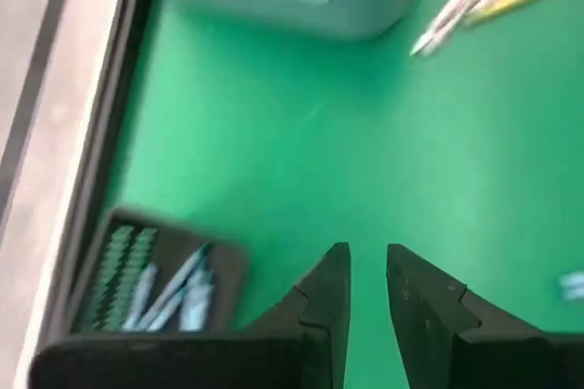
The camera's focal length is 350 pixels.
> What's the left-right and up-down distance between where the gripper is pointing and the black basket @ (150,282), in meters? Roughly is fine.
Correction is 0.17 m to the left and 0.11 m down.
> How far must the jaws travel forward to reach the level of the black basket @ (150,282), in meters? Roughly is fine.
0.15 m.
